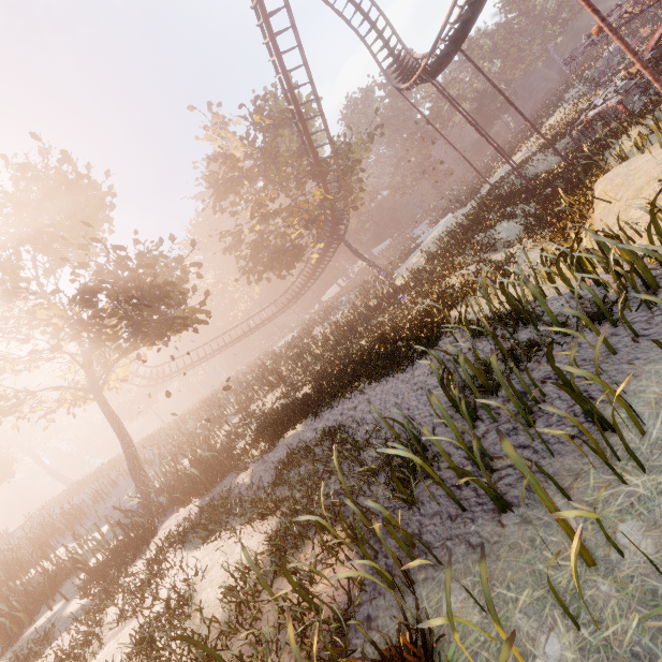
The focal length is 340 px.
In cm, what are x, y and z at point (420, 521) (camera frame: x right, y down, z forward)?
(107, 231, 414)

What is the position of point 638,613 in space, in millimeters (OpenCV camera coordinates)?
(1953, 1791, 2183)

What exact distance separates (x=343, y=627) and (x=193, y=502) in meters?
9.36

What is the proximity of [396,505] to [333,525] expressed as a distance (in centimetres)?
114

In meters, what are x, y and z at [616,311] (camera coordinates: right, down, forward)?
(4.14, -0.28, 4.99)

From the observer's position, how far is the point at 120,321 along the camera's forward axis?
14.0 meters

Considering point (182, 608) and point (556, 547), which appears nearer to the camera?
point (556, 547)

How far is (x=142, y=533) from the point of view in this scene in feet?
36.2

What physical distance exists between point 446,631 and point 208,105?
117 feet

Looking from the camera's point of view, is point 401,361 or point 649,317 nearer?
point 649,317

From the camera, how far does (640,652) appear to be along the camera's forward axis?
6.68 ft

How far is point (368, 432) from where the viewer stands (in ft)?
23.6

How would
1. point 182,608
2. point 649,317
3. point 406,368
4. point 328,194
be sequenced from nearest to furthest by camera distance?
point 649,317 < point 182,608 < point 406,368 < point 328,194

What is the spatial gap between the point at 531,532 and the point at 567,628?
0.79 metres

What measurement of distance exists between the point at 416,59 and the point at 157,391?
1803 inches

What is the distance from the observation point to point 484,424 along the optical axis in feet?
16.1

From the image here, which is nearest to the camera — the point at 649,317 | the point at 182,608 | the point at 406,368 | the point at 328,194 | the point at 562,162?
the point at 649,317

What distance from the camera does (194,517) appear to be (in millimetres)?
9366

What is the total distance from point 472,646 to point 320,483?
4320mm

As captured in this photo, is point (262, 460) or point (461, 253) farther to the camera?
point (461, 253)

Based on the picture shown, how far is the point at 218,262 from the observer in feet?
206

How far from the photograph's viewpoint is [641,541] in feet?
8.17

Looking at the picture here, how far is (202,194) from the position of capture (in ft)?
227
